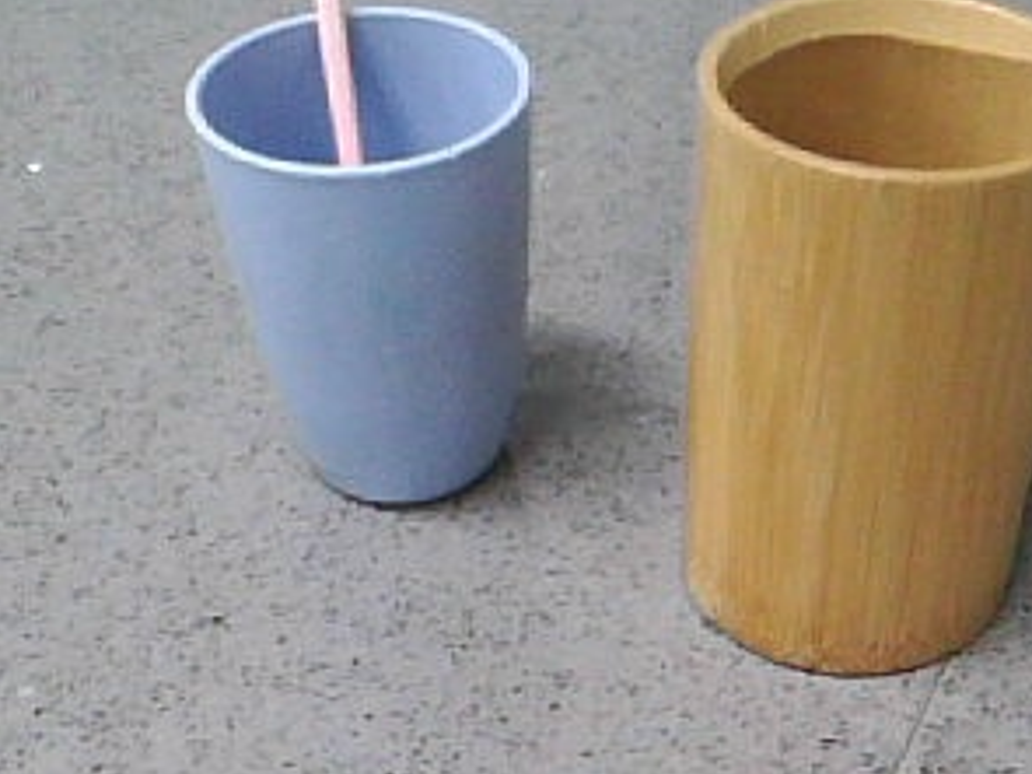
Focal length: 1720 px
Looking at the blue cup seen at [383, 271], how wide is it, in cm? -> 6.8 centimeters
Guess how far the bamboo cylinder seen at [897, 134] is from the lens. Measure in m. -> 0.384 meters
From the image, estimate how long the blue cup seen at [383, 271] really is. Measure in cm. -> 11.8 centimeters
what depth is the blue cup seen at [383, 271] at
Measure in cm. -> 38.4 centimeters
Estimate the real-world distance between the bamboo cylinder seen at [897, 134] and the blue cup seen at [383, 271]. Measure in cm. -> 11.8 centimeters
